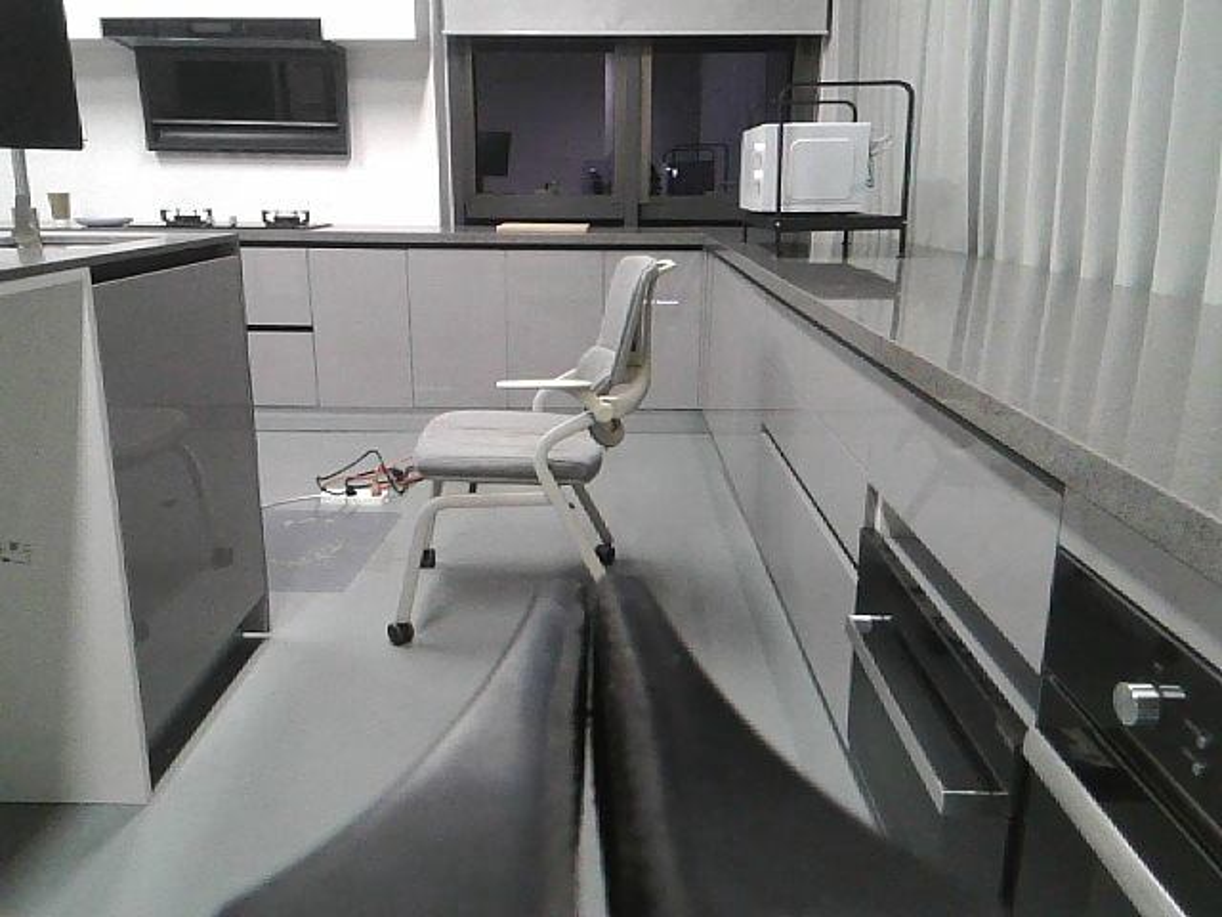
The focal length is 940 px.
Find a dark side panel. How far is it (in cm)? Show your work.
Location: (182, 480)
Opposite edges: (164, 261), (206, 712)
Apparent size = sqrt((206 - 164)^2 + (712 - 261)^2) = 453 px
Physical size: about 88.6 cm
Distance from the camera = focal length * physical size / apparent size = 940 * 88.6 / 453 = 183.8 cm
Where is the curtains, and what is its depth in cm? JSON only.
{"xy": [1032, 134], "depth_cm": 233.5}
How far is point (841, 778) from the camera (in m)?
1.63
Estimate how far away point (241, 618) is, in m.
2.08
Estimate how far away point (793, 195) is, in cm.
269.6
